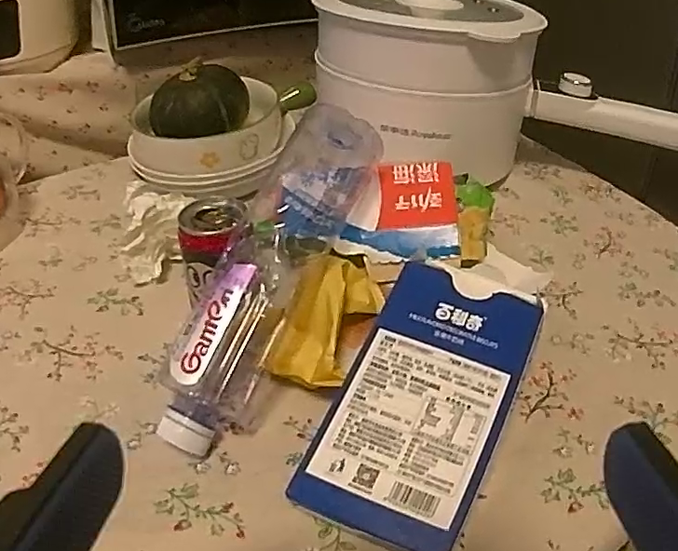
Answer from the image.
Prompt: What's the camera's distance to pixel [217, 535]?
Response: 11.0 inches

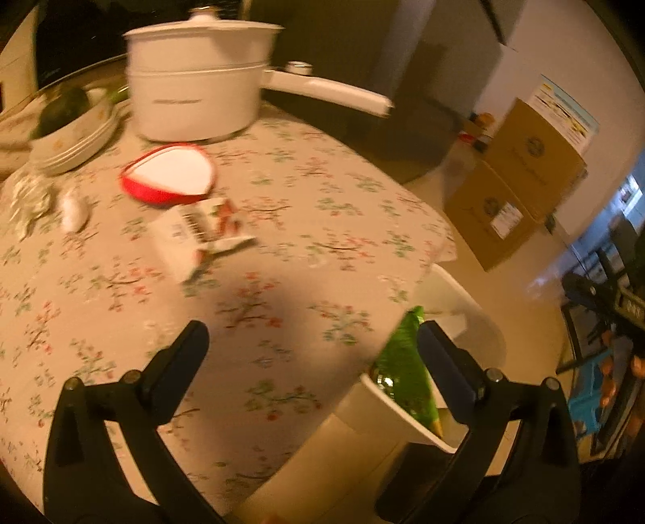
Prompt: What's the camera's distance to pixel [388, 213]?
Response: 12.3 inches

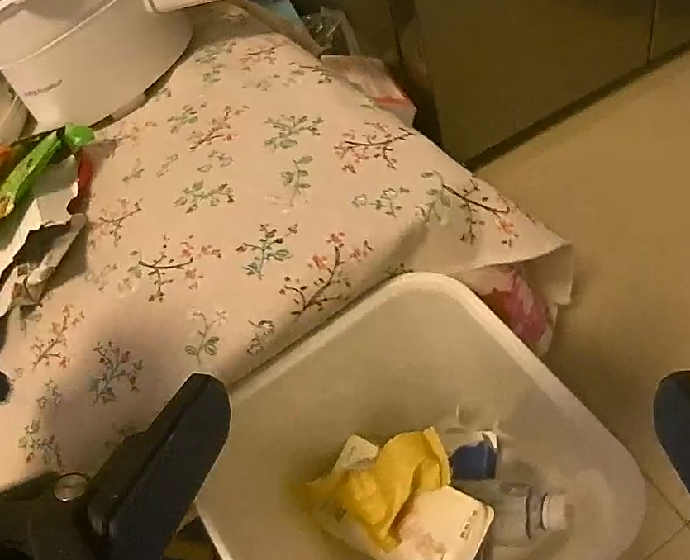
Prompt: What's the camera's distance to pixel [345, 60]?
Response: 24.6 inches

